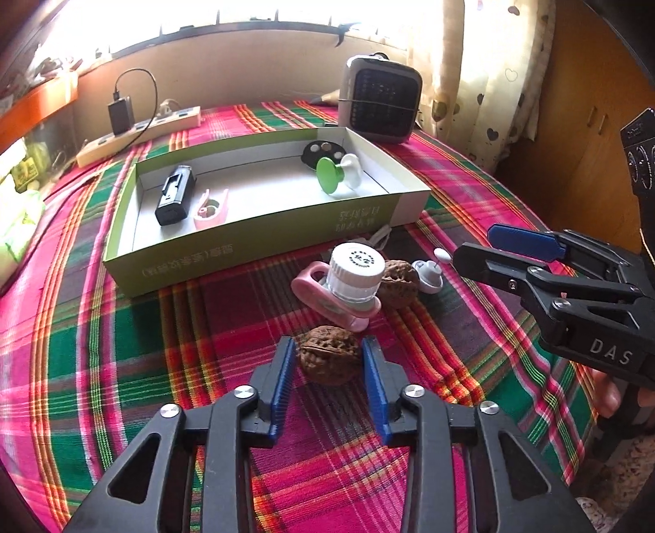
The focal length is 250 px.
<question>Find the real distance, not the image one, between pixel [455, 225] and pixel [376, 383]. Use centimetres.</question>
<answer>About 19.9 centimeters.</answer>
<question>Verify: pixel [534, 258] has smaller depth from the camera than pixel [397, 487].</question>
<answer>No.</answer>
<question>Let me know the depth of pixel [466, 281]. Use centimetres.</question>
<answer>About 17.8 centimeters.</answer>
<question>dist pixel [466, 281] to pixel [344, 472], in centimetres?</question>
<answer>About 16.0 centimeters.</answer>
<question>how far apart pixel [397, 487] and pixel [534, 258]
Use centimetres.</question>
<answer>About 15.9 centimeters.</answer>
